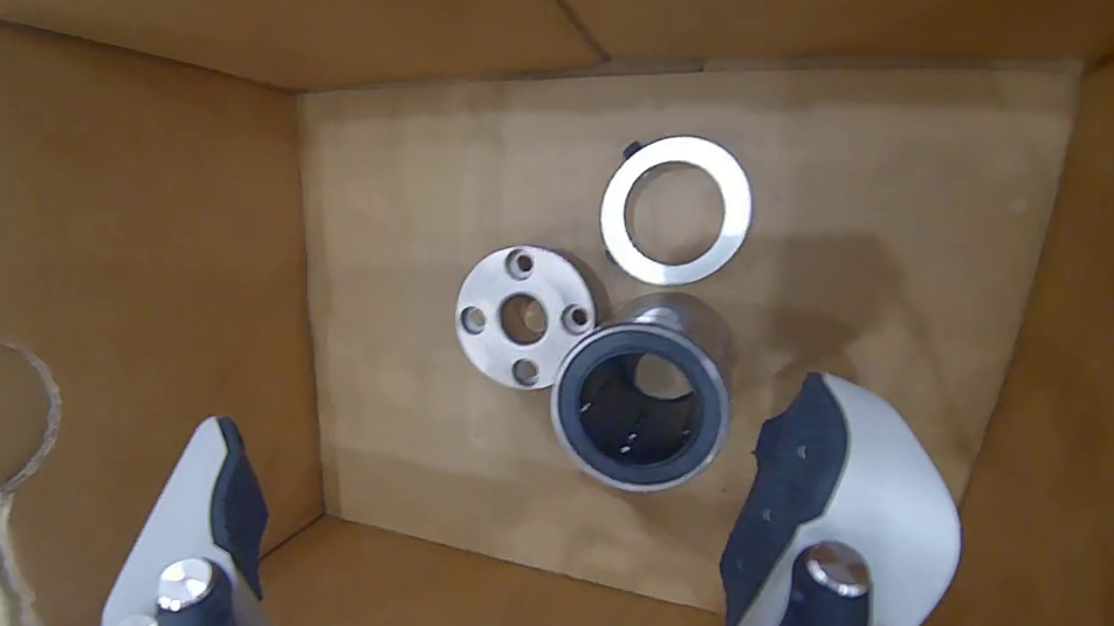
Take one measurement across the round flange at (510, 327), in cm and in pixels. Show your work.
Real size ~ 5.8 cm
Edge pixels: (479, 369), (564, 257)
Size in the image = sqrt((564 - 479)**2 + (369 - 257)**2) = 141 px
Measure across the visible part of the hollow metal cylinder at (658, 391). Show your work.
Real size ~ 4.7 cm
Edge pixels: (552, 391), (727, 391)
Size in the image = 727 - 552 = 175 px
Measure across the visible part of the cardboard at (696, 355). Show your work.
Real size ~ 21.3 cm
Edge pixels: (686, 74), (706, 606)
Size in the image = sqrt((706 - 686)**2 + (606 - 74)**2) = 532 px
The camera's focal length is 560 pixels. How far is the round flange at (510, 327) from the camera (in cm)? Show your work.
Depth = focal length * real size / size in the image = 560 * 5.8 / 141 = 23.0 cm
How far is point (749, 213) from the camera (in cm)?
18.1
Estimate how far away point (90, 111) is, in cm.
17.7
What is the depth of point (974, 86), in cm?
15.7
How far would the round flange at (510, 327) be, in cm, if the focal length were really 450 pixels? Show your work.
Depth = focal length * real size / size in the image = 450 * 5.8 / 141 = 18.5 cm
